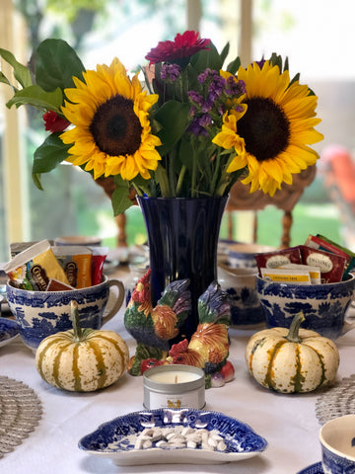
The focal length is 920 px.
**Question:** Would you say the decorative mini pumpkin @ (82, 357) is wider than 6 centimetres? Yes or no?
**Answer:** yes

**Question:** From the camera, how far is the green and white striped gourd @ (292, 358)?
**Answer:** 105.3 centimetres

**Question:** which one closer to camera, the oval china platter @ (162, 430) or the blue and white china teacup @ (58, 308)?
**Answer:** the oval china platter

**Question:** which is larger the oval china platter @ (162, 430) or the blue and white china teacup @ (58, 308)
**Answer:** the oval china platter

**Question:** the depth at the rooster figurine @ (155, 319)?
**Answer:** 111.4 centimetres

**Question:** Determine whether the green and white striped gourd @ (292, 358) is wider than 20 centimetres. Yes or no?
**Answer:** no

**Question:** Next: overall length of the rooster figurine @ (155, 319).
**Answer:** 12.2 centimetres

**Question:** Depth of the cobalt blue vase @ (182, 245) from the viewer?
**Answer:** 116.4 centimetres

